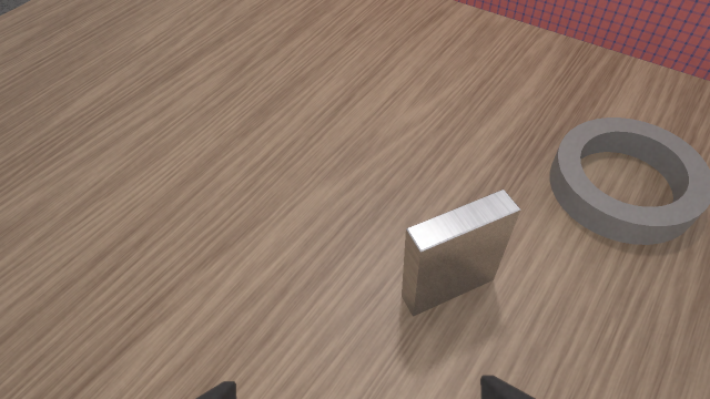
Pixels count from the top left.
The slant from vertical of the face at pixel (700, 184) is 90 degrees.
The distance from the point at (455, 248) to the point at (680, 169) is 220 mm.
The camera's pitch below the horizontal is 52 degrees.
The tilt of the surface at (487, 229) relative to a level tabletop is 89 degrees.
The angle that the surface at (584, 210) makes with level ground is 90 degrees.
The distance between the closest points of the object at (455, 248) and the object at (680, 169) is 84 mm.
